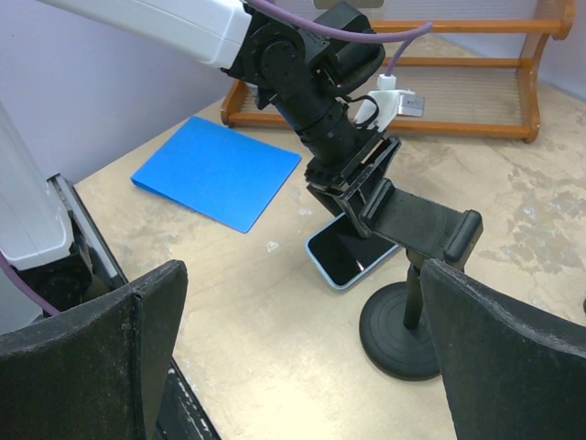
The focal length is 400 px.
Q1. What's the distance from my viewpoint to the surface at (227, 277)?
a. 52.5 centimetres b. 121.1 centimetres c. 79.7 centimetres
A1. a.

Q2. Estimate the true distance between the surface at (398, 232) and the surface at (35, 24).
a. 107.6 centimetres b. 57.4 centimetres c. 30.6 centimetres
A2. b.

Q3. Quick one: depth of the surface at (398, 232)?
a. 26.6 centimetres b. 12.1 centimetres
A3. a.

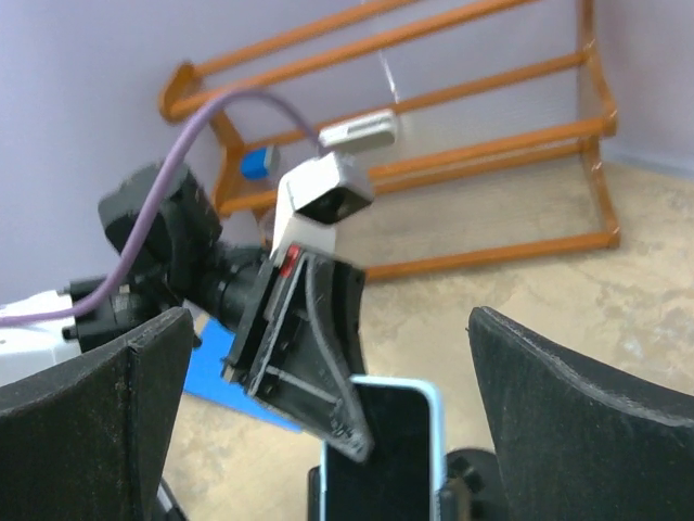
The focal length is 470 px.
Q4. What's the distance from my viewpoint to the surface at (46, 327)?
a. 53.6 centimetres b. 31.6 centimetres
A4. b.

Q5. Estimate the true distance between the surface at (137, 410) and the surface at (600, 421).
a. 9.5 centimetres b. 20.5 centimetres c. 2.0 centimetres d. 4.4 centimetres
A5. a.

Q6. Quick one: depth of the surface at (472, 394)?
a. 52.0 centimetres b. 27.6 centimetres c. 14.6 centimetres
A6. a.

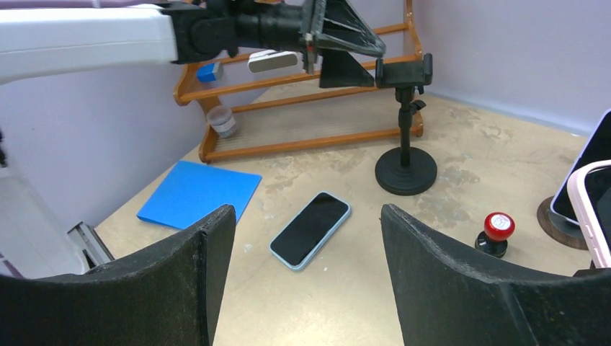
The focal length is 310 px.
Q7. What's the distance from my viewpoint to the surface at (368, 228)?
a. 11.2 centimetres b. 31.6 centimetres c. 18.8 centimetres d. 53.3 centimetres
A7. d.

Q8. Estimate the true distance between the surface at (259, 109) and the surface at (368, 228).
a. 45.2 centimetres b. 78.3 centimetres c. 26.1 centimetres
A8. a.

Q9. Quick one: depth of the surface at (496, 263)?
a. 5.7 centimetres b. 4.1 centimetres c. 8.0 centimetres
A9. c.

